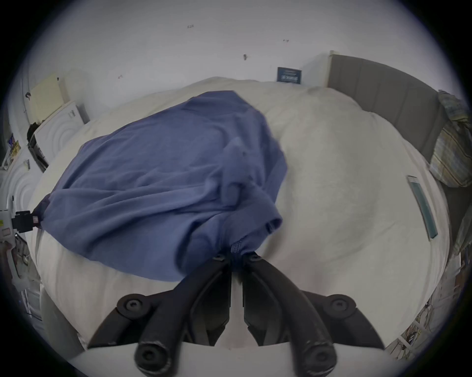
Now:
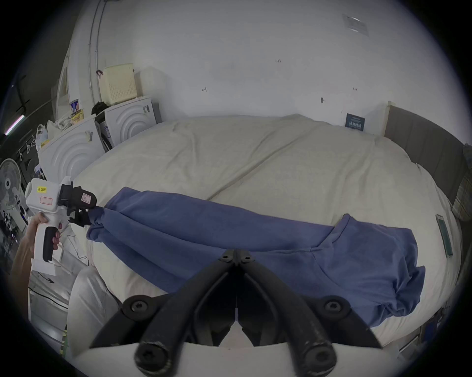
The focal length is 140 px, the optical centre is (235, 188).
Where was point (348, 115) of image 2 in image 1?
[279, 68]
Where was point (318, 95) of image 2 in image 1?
[240, 52]
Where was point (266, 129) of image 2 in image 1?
[162, 102]
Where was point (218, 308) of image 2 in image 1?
on the gripper
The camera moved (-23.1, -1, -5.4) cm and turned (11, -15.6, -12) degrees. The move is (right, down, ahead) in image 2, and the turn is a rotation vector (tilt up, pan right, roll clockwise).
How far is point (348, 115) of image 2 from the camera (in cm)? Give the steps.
Same point in image 1: (279, 68)
Lens distortion: too large to triangulate
Depth ≈ 74.6 cm
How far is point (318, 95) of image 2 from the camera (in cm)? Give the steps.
Same point in image 1: (240, 52)
Lens distortion: too large to triangulate
Depth ≈ 76.7 cm
